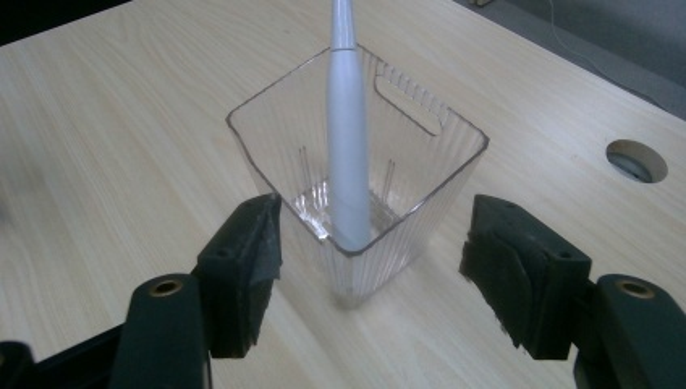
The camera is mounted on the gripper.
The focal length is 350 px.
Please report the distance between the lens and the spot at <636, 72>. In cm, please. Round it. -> 141cm
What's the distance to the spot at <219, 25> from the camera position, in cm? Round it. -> 42cm
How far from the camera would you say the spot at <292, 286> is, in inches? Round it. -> 10in
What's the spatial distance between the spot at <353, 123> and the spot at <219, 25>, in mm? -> 320mm
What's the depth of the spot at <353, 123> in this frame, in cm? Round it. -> 20cm
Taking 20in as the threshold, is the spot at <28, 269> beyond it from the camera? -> no
